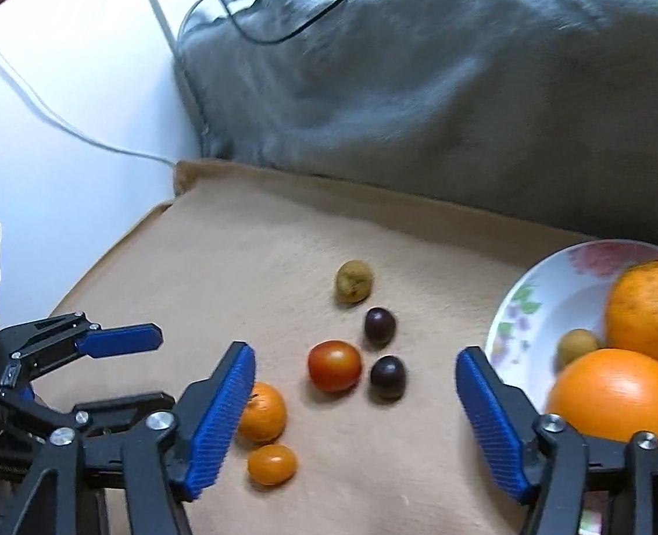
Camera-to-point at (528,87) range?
15.6 cm.
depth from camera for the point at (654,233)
15.9 cm.
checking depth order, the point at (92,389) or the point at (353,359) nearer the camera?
The point at (353,359).
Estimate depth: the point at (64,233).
36.8 cm.
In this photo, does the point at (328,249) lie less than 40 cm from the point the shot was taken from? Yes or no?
Yes.
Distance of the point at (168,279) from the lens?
35.2 cm.
